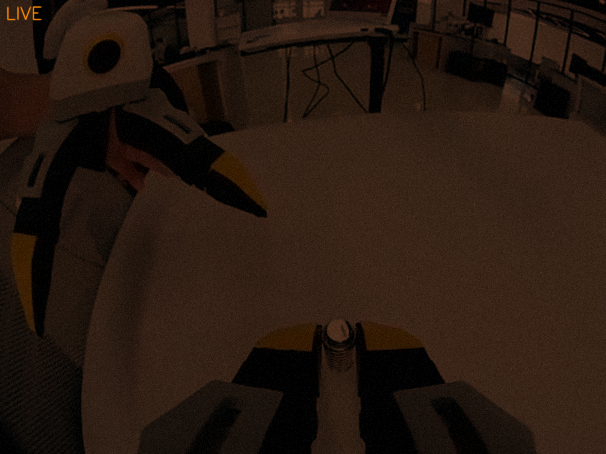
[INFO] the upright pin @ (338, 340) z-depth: 4.5 in
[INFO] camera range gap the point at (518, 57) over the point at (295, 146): 98.5 in
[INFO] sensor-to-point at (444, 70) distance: 142.5 in
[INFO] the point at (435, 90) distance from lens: 115.6 in
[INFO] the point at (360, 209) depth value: 9.4 in
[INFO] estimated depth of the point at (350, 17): 15.9 in
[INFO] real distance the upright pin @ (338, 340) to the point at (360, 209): 5.8 in
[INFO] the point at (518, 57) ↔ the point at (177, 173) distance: 230.7 in
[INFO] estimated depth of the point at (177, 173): 6.4 in
